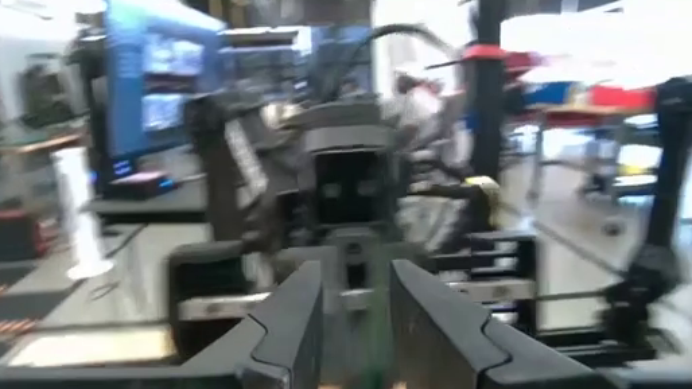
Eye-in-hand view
Estimate the extra distance from the camera to the spot at pixel x=338, y=23 compared with the spot at pixel x=311, y=292. (in meters) Return JSON. Answer: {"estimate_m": 4.19}
From the camera, how far is the spot at pixel x=626, y=147 (meters)? Return JSON. Answer: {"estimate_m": 3.59}
How far away does the spot at pixel x=41, y=209 sit from the point where this was shot (meters)? Return JSON. Answer: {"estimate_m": 3.76}
